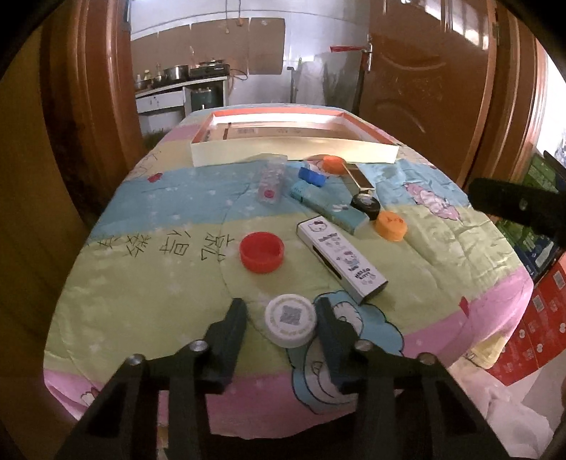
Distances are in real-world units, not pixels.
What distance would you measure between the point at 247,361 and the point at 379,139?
375 millimetres

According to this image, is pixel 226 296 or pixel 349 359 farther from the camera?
pixel 226 296

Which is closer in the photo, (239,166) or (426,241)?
(426,241)

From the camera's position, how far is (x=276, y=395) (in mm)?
87

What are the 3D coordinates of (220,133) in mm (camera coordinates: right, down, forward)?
(-108, -171, 349)

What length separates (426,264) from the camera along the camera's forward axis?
15.6cm

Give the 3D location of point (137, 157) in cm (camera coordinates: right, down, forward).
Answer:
(-24.1, -12.7, 29.5)

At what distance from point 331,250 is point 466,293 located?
0.422 ft

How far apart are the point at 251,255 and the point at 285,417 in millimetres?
104

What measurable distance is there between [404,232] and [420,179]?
170mm

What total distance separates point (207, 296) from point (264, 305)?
37 millimetres

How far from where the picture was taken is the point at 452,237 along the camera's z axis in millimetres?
185

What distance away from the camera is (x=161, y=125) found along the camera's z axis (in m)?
1.684

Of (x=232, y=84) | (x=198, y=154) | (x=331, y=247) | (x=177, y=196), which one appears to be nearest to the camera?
(x=331, y=247)

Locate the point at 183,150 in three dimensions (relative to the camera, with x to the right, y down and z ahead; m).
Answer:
(-0.159, -0.130, 0.311)

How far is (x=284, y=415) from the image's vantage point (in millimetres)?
79

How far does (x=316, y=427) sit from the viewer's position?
0.074 meters

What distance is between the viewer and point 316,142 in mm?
270

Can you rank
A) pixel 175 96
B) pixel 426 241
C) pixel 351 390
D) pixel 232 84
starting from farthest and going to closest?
pixel 232 84 → pixel 175 96 → pixel 426 241 → pixel 351 390

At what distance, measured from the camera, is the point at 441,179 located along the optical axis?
302 millimetres

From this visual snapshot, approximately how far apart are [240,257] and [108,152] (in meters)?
0.256

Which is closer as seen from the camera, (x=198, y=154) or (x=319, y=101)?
(x=198, y=154)

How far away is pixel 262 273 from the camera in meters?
0.146
